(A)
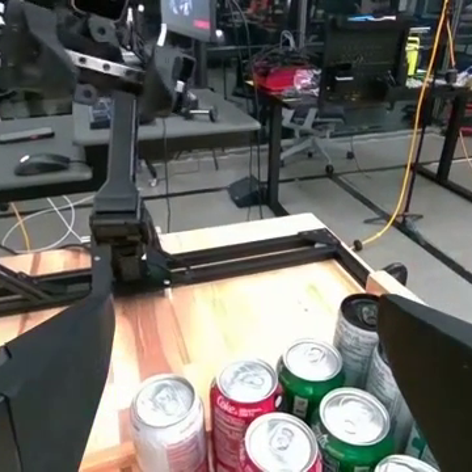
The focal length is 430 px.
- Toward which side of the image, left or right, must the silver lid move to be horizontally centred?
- left
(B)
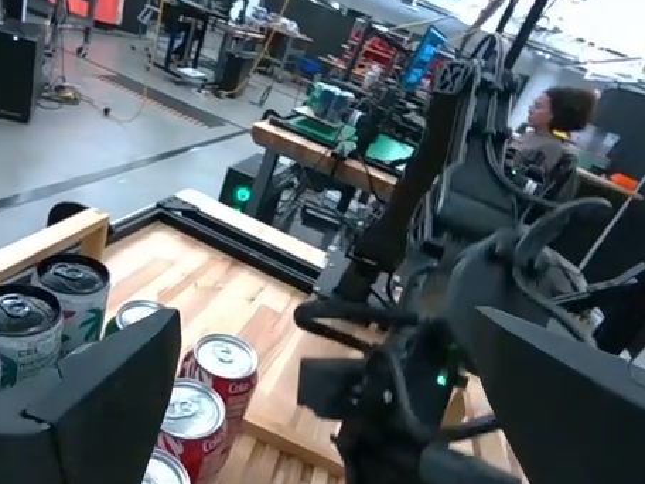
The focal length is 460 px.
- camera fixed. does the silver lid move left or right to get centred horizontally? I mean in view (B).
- right
